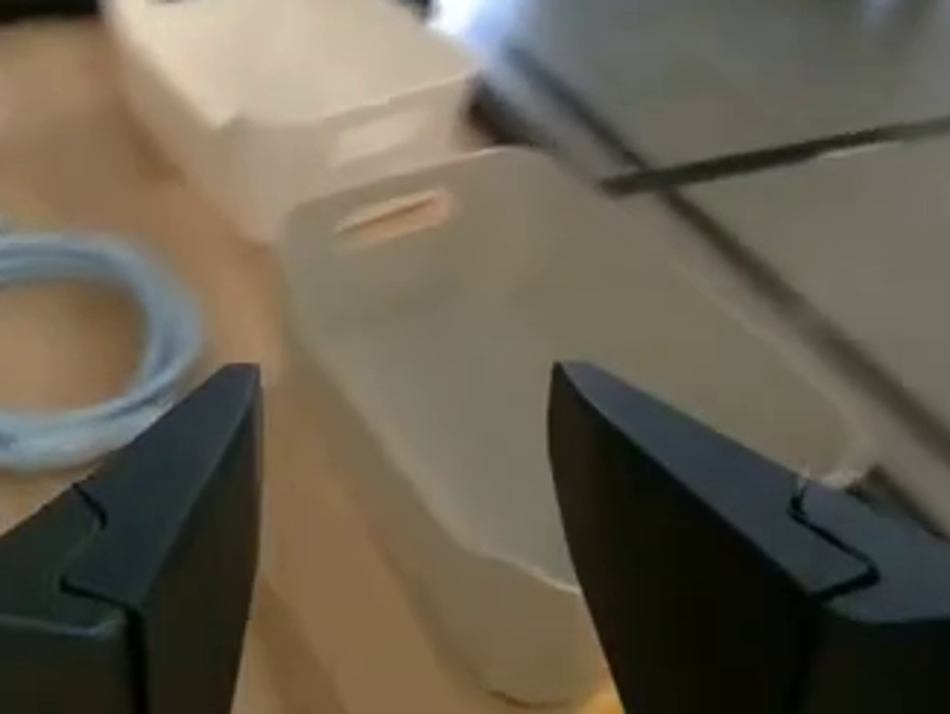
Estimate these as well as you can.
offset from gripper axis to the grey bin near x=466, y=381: Right by 5 centimetres; down by 14 centimetres
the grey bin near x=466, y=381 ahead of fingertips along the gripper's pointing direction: 28 centimetres
